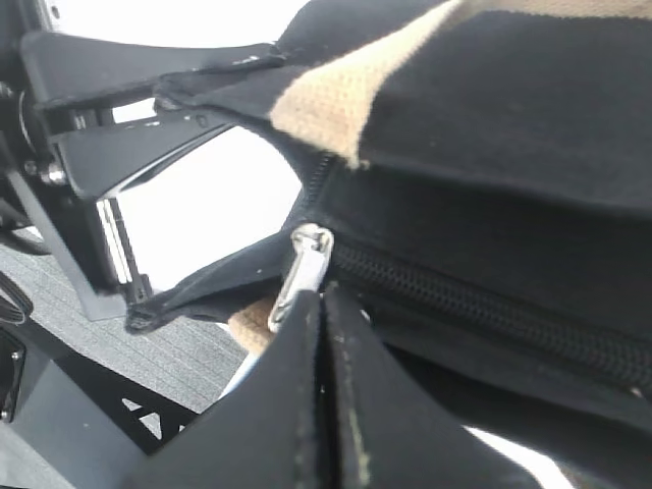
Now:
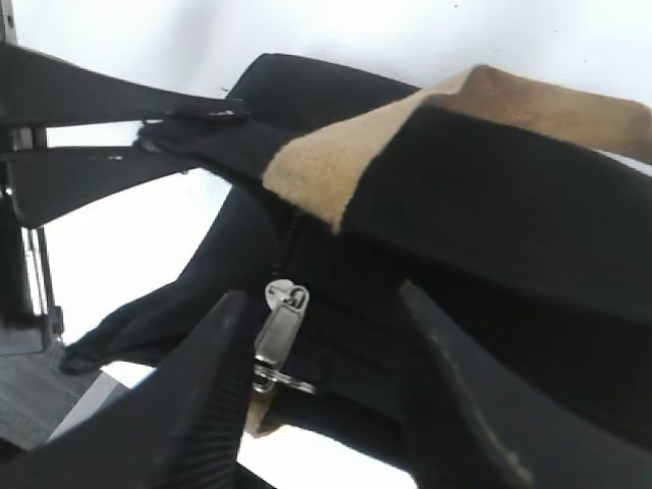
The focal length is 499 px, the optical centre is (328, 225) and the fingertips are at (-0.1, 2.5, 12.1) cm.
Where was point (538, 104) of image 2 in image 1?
out of view
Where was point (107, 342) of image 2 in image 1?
[163, 302]
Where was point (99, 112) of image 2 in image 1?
[129, 81]
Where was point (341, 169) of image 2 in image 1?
[353, 94]
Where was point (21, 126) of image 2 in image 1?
[81, 108]
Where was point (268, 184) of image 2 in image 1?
[277, 124]
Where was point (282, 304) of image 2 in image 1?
[308, 249]
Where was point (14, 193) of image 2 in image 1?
[69, 170]
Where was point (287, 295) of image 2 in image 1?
[313, 240]
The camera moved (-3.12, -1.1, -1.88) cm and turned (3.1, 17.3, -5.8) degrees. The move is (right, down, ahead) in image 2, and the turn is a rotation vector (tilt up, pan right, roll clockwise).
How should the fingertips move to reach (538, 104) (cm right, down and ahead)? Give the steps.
In image 1: out of view, so can't triangulate
Estimated depth ≈ 24.4 cm
Right of the camera = (x - centre x) · depth / focal length = (538 - 328) · 24.4 / 499 = 10.3 cm
Down from the camera = (y - centre y) · depth / focal length = (104 - 225) · 24.4 / 499 = -5.9 cm
Offset = (right, down, depth) - fingertips = (10.3, -5.9, 24.4) - (-0.1, 2.5, 12.1) = (10.4, -8.4, 12.3) cm
If I closed now, would that point be between the fingertips? no
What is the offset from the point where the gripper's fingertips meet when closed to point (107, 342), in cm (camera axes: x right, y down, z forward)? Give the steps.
In image 1: (163, 302)
Lens distortion: small
Without the rotation = (163, 302) rotated by (-3.1, -17.3, 5.8) degrees = (-42, 317)
Parallax in x = -42 - 107 = -149 px
Pixels from centre = -42 - 328 = -370 px
Depth = (focal length · move right - pixels from centre · move ahead) / parallax = (499 · (-3.12) - (-370) · (-1.88)) / (-149) = (-1556.88 - 695.6) / (-149) = -2252.48 / (-149) = 15.1 cm
Right of the camera = (x - centre x) · depth / focal length = (107 - 328) · 15.1 / 499 = -6.7 cm
Down from the camera = (y - centre y) · depth / focal length = (342 - 225) · 15.1 / 499 = 3.5 cm
Offset = (right, down, depth) - fingertips = (-6.7, 3.5, 15.1) - (-0.1, 2.5, 12.1) = (-6.6, 1.0, 3.0) cm
If I closed now, would that point be between the fingertips? no
